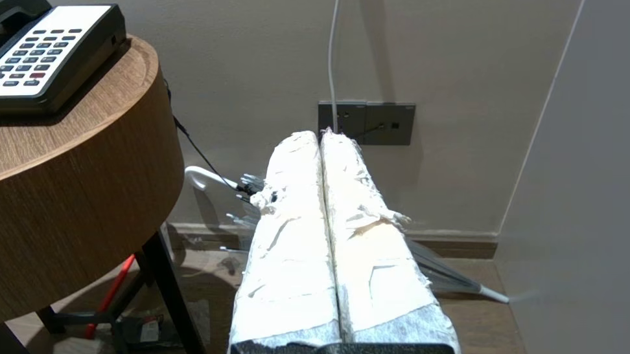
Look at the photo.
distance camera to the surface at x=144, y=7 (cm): 65.7
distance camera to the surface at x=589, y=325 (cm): 62.5
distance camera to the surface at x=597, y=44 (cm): 60.5
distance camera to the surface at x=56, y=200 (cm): 34.9
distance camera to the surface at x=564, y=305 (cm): 69.3
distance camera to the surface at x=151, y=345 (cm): 82.8
